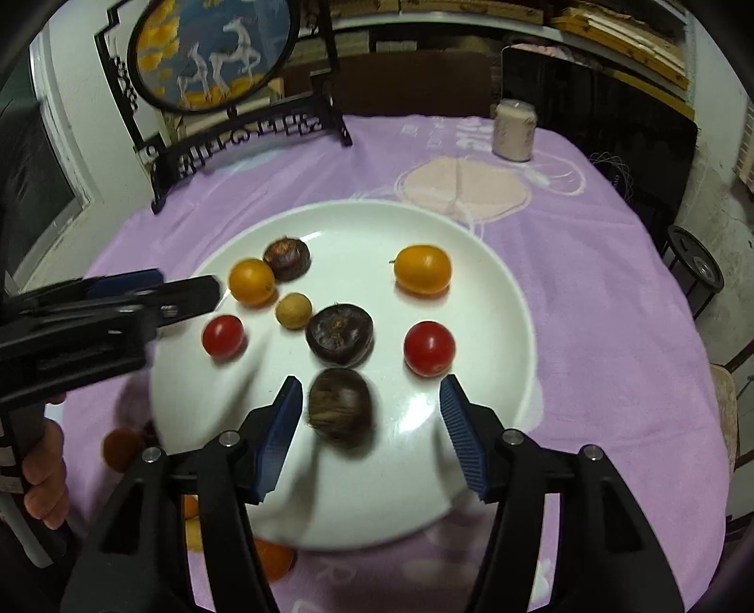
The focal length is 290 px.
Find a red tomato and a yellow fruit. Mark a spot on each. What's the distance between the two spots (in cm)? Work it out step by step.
Red tomato: at (428, 345), depth ≈ 15.3 cm
Yellow fruit: at (422, 269), depth ≈ 18.7 cm
Gap across the image ≈ 4.5 cm
Depth gap = 18.7 − 15.3 = 3.4 cm
Distance = √(gap across the image² + depth gap²) = √(4.5² + 3.4²) = 5.6 cm
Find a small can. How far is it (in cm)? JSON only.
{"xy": [514, 116], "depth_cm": 30.3}
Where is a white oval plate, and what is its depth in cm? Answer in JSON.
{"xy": [333, 499], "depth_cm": 12.7}
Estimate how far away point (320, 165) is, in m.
0.388
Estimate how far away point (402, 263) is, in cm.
19.4
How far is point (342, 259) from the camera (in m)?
0.238
